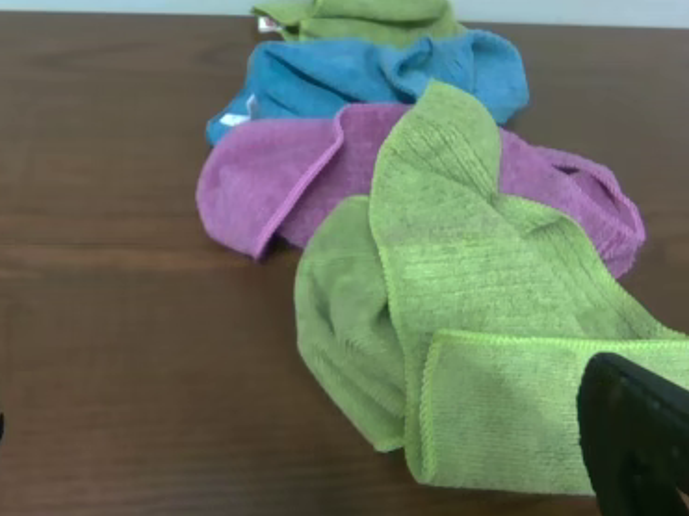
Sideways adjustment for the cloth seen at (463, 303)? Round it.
Approximately 0.08 metres right.
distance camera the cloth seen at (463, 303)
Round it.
Looks like 0.26 metres.
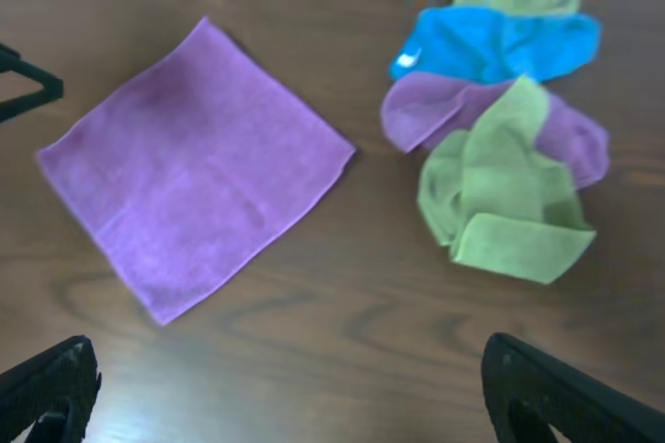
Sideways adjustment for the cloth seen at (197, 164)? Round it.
Approximately 0.11 metres left.
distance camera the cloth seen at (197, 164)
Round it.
Looks like 0.50 metres.
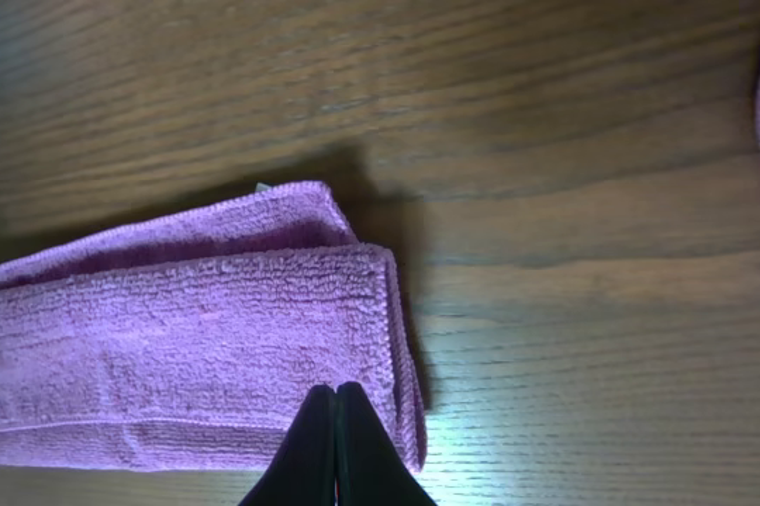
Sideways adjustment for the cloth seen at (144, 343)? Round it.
Approximately 0.08 metres left.
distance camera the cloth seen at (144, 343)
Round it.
Looks like 0.20 metres.
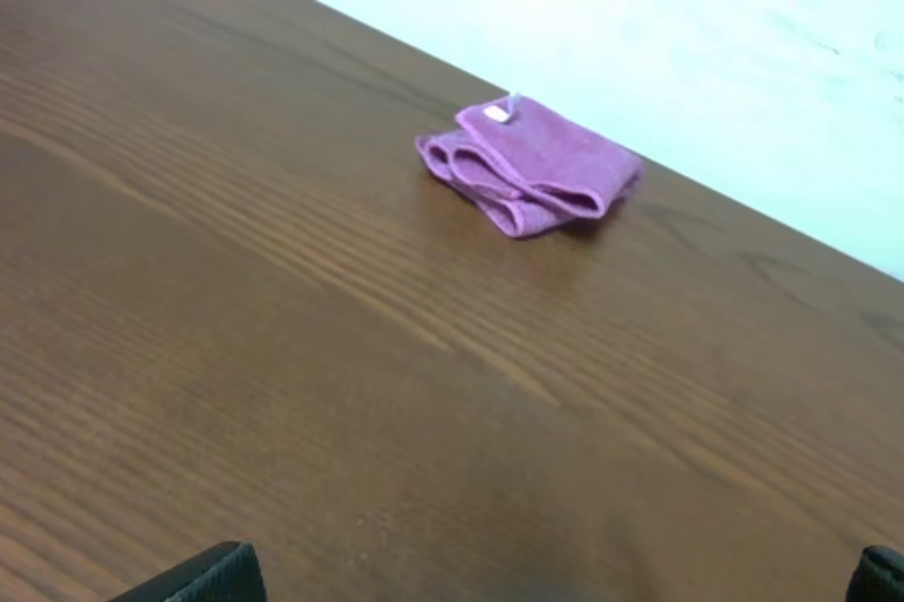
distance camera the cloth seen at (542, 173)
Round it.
Looks like 0.43 metres.
